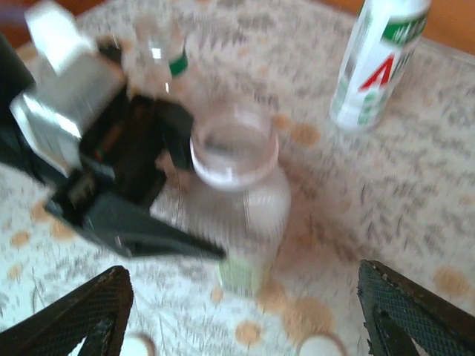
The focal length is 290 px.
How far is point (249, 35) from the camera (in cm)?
49.1
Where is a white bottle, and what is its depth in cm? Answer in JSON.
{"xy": [388, 29], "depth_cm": 25.5}
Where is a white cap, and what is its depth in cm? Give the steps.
Pixel: (320, 345)
Edge pixels: (300, 345), (341, 345)
Apparent span = 341 - 300 = 41 px
True span ≈ 3.6 cm
Depth = focal length · true span / apparent span = 290 · 3.6 / 41 = 25.5 cm
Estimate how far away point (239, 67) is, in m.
0.451
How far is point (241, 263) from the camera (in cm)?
17.6
